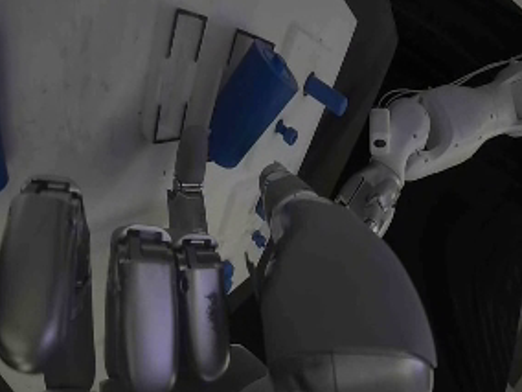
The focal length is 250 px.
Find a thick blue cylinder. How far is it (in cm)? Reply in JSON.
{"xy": [260, 87], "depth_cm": 12.3}
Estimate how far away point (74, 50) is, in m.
0.082
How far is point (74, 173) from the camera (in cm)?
10.9
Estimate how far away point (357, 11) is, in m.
0.250
